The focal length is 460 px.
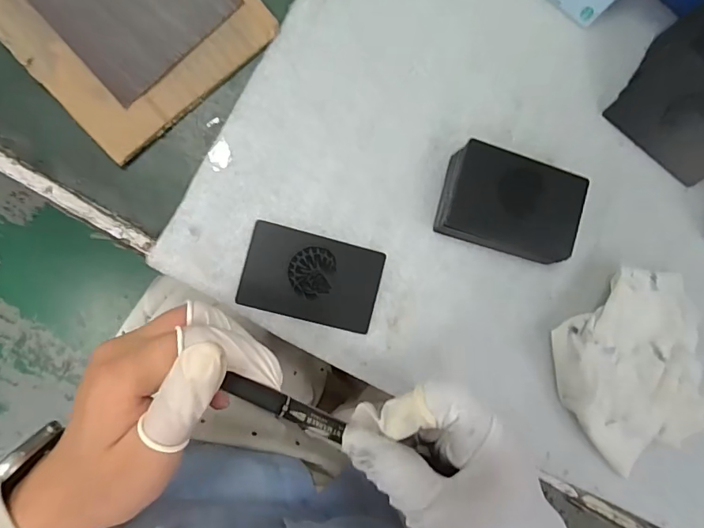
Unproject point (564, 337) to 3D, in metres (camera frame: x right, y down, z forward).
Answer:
(0.138, 0.048, 0.304)

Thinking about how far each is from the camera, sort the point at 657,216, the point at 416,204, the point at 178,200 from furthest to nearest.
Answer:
the point at 657,216 > the point at 416,204 > the point at 178,200

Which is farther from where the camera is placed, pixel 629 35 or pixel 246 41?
pixel 629 35

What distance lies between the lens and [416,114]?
11.74 inches

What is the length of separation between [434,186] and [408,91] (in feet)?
0.210

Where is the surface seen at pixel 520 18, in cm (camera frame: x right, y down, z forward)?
(11.4, -16.7, 31.6)

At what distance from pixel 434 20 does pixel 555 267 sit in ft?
0.598

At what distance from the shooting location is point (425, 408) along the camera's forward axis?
0.209 meters

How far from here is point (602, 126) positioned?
0.321 meters

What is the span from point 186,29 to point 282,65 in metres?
0.059

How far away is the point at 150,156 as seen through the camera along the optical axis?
0.267 meters

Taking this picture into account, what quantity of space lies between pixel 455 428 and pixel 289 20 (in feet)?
0.829

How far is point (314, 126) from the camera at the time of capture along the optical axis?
0.286 metres

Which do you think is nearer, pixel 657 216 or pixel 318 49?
pixel 318 49

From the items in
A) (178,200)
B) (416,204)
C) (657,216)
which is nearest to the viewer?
(178,200)

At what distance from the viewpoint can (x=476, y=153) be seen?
0.931ft

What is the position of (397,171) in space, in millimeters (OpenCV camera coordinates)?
(29, -60, 297)

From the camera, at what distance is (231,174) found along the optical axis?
0.275 meters

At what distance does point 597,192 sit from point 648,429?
0.531 ft

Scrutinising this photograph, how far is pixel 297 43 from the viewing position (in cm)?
28.3

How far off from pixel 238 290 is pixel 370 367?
0.097 m

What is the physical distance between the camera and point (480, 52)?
0.307m

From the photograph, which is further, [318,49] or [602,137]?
[602,137]
